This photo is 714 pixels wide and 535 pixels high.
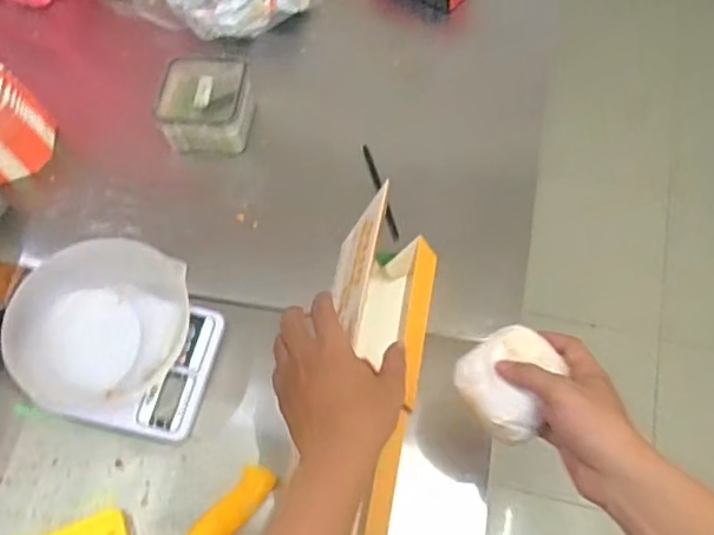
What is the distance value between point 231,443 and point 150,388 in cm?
9.9

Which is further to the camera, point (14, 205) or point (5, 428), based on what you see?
point (14, 205)

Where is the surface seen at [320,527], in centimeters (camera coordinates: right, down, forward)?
(-2.1, 14.7, 37.3)

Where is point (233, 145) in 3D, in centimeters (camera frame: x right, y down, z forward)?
(-15.1, -14.9, 80.3)

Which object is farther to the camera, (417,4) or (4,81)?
(417,4)

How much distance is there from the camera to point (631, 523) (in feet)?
1.404

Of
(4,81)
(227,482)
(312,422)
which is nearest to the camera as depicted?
(312,422)

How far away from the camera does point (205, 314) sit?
2.313 ft

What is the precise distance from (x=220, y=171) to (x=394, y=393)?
1.441ft

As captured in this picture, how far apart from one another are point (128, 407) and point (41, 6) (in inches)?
24.95

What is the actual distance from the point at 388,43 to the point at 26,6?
53.0 cm

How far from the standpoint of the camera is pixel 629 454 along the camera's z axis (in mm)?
428

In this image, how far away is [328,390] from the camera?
440 mm

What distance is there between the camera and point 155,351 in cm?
68.1

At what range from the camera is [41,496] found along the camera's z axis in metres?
0.652

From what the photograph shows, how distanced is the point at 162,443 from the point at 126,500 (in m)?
0.061

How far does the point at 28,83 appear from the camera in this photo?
101.2cm

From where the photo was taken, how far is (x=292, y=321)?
1.683 ft

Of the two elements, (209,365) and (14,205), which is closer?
(209,365)

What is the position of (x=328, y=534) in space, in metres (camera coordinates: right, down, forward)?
(-0.016, 0.153, 0.378)

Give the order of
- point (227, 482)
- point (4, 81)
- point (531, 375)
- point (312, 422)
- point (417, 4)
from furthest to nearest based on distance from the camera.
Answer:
1. point (417, 4)
2. point (4, 81)
3. point (227, 482)
4. point (531, 375)
5. point (312, 422)

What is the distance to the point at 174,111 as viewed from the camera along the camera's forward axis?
2.583ft

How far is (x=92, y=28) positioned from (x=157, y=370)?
0.577m
